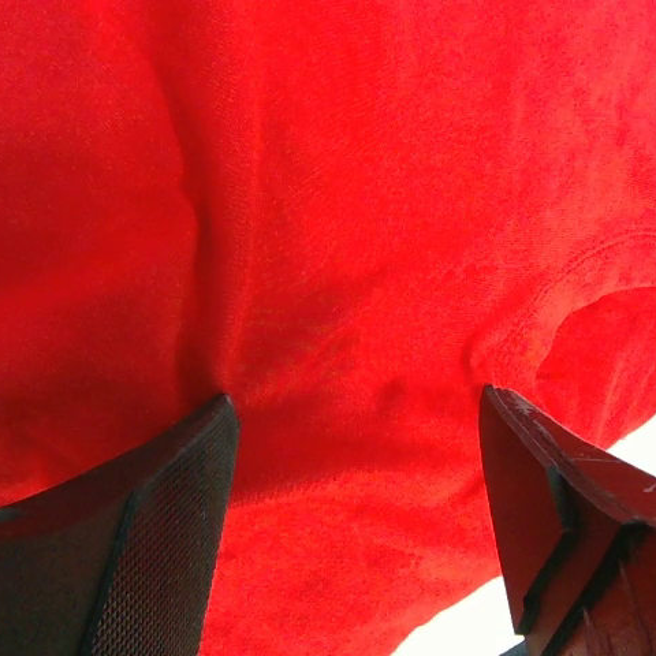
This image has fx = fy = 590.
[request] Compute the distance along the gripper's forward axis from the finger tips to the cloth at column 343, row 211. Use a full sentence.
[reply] The forward distance from the fingertips along the tool axis to the cloth at column 343, row 211 is 1.6 in.
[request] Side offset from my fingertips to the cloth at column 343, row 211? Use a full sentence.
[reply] For the fingers to line up with the cloth at column 343, row 211, the hand should shift 0.2 in left.
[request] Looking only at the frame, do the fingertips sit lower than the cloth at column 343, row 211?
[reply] Yes.
